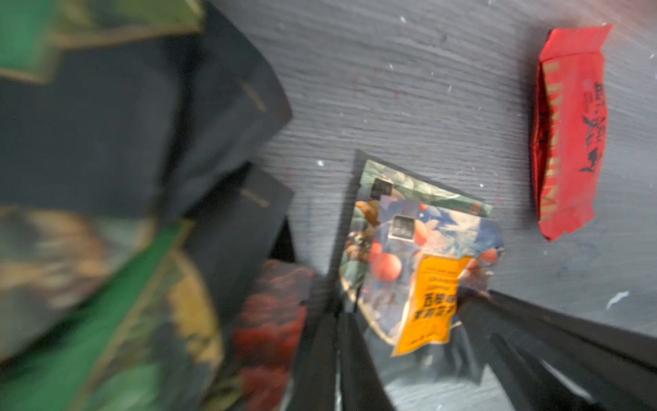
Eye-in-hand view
### How distant is pixel 76,148 from pixel 514,233, in cm? Format: JSON
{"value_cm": 18.7}

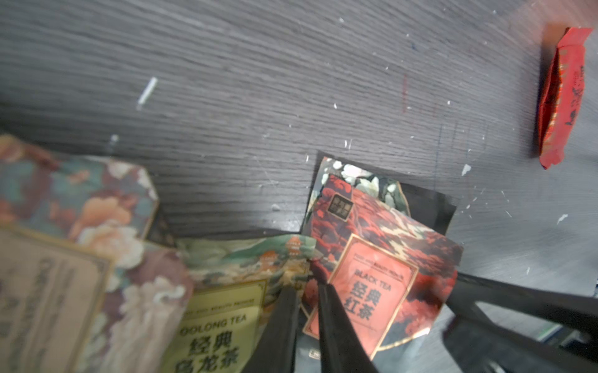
### How distant is pixel 415,232 from pixel 294,48, in cm? Format: JSON
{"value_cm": 9.2}

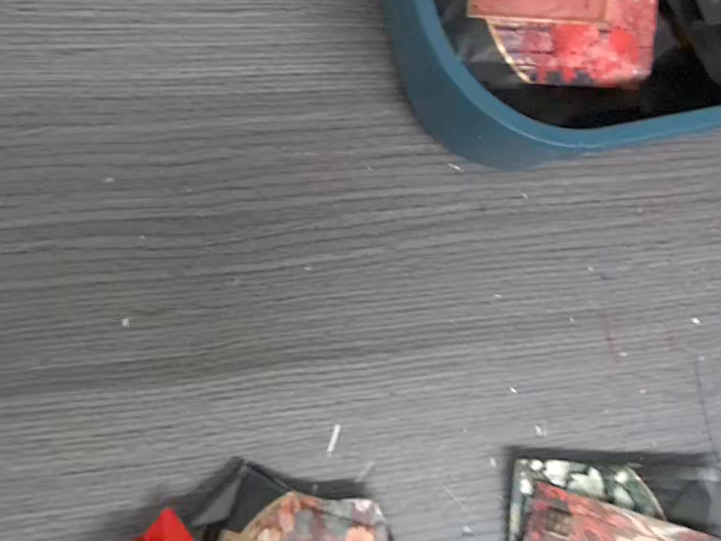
### How distant is pixel 685,223 from pixel 626,96, in cm? Format: JSON
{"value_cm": 6.2}

